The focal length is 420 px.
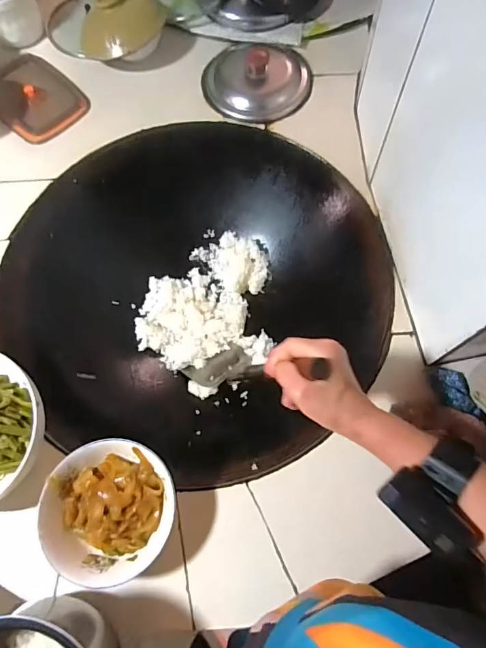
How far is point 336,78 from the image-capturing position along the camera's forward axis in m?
0.75

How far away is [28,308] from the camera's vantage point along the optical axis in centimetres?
67.4

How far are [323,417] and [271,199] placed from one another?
1.589 ft

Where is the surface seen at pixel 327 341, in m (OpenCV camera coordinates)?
(0.083, 0.018, 0.412)

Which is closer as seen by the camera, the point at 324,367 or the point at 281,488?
the point at 324,367

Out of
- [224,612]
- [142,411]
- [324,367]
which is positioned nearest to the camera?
[324,367]

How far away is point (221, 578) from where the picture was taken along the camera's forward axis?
496 mm

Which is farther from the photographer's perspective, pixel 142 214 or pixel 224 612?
pixel 142 214

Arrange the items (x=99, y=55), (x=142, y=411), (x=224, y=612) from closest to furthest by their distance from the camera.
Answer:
(x=224, y=612)
(x=142, y=411)
(x=99, y=55)

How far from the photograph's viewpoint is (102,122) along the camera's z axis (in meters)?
0.74

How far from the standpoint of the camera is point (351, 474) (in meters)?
0.52

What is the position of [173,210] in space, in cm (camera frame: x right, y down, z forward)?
(-12.8, -20.6, 79.2)

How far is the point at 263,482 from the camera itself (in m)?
0.53

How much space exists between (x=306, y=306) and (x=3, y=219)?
1.655 ft

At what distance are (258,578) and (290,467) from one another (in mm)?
132

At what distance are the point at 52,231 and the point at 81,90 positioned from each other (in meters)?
0.26

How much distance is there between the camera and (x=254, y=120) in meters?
0.74

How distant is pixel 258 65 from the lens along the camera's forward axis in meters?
0.74

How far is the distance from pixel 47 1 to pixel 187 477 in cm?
91.0

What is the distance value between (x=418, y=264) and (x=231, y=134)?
394 millimetres

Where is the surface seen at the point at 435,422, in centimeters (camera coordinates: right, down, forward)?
(23.7, 12.1, 51.1)

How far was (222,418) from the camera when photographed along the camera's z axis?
65.9 centimetres

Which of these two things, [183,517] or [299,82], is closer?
[183,517]
